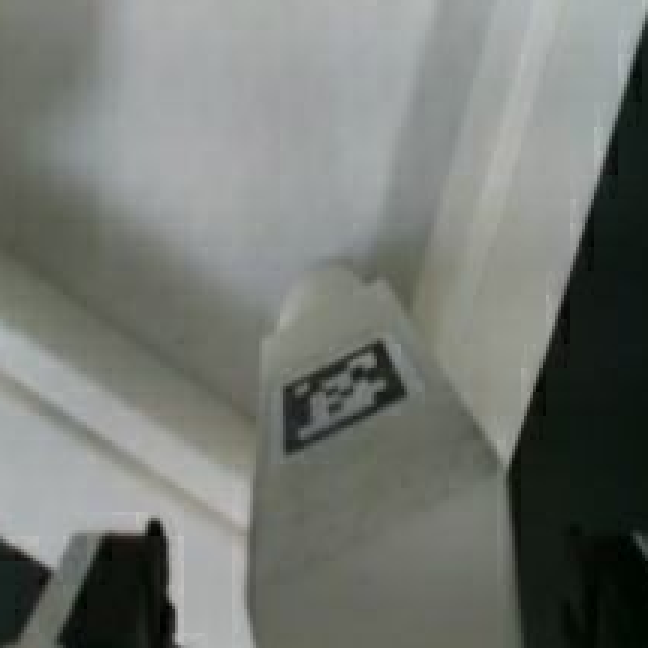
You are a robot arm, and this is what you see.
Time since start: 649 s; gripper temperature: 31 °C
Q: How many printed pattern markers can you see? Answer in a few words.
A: Just one
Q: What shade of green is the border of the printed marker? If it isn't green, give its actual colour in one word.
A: Black
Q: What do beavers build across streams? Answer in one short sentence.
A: Beavers build dams across streams.
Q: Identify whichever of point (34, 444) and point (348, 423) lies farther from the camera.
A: Measured from the camera, the farther of point (34, 444) and point (348, 423) is point (34, 444).
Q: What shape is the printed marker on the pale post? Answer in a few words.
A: Roughly square
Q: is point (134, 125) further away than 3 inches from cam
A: yep
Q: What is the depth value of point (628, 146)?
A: From the look of it, point (628, 146) is 5.7 inches from the camera.
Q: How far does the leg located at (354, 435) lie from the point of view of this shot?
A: Looking through the camera, the leg located at (354, 435) is about 2.8 inches away.
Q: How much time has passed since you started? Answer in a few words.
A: 649 s
